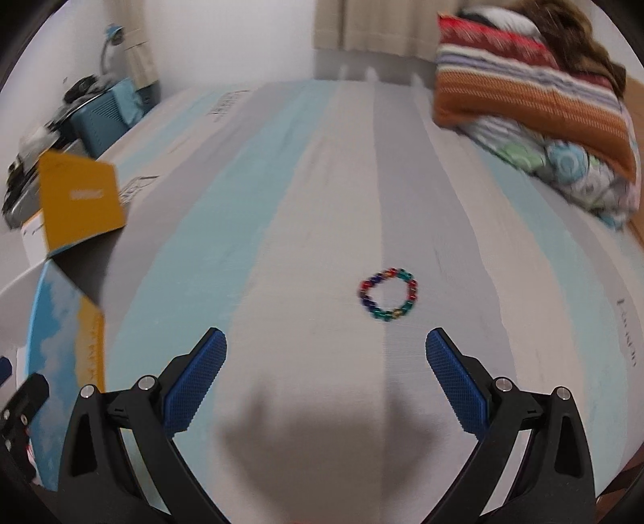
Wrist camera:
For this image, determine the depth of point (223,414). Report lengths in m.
0.172
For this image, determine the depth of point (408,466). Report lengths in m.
0.146
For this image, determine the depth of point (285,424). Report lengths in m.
0.172
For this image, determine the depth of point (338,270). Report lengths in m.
0.275
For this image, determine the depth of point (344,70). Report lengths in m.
0.816
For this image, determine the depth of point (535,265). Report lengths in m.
0.283
